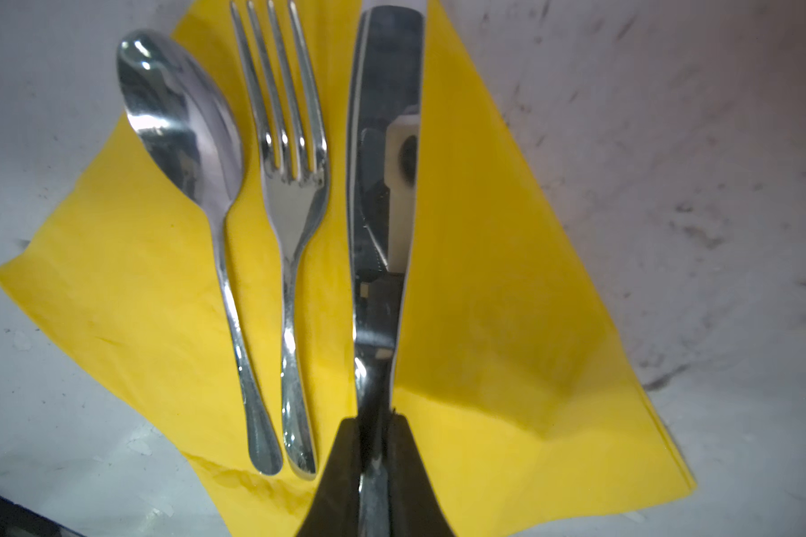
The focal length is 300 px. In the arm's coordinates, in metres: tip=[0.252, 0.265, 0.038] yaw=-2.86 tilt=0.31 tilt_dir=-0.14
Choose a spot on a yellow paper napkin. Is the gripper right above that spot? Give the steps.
Yellow paper napkin: at (542, 437)
Spot straight below the gripper: (367, 432)
Gap right in the image ≈ 0.055 m
Gap up in the image ≈ -0.008 m
Image right, in the arm's axes = (cos(yaw), sin(yaw)) = (cos(-2.86), sin(-2.86)) = (-0.961, -0.278)
Image up, in the arm's axes = (-sin(yaw), cos(yaw)) = (0.278, -0.961)
Move = gap right × image right + gap up × image up = 0.055 × (-0.961, -0.278) + (-0.008) × (0.278, -0.961) = (-0.055, -0.008) m
Target = tip + move = (0.252, 0.265) + (-0.055, -0.008) = (0.197, 0.257) m
Length of the move = √((-0.055)² + (-0.008)²) = 0.056 m
Lined up (within 0.02 m)? 0.056 ≥ 0.02, so no
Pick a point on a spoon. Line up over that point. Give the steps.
Spoon: at (177, 108)
Spot straight below the gripper: (367, 432)
Gap right in the image ≈ -0.052 m
Gap up in the image ≈ 0.088 m
Image right, in the arm's axes = (cos(yaw), sin(yaw)) = (cos(-2.86), sin(-2.86)) = (-0.961, -0.278)
Image up, in the arm's axes = (-sin(yaw), cos(yaw)) = (0.278, -0.961)
Move = gap right × image right + gap up × image up = -0.052 × (-0.961, -0.278) + 0.088 × (0.278, -0.961) = (0.074, -0.070) m
Target = tip + move = (0.252, 0.265) + (0.074, -0.070) = (0.326, 0.195) m
Length of the move = √(0.074² + (-0.070)²) = 0.102 m
Already lined up (within 0.02 m)? 0.102 ≥ 0.02, so no
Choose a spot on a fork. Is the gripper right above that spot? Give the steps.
Fork: at (293, 185)
Spot straight below the gripper: (367, 432)
Gap right in the image ≈ -0.028 m
Gap up in the image ≈ 0.068 m
Image right, in the arm's axes = (cos(yaw), sin(yaw)) = (cos(-2.86), sin(-2.86)) = (-0.961, -0.278)
Image up, in the arm's axes = (-sin(yaw), cos(yaw)) = (0.278, -0.961)
Move = gap right × image right + gap up × image up = -0.028 × (-0.961, -0.278) + 0.068 × (0.278, -0.961) = (0.046, -0.058) m
Target = tip + move = (0.252, 0.265) + (0.046, -0.058) = (0.298, 0.207) m
Length of the move = √(0.046² + (-0.058)²) = 0.074 m
Lined up (within 0.02 m)? 0.074 ≥ 0.02, so no
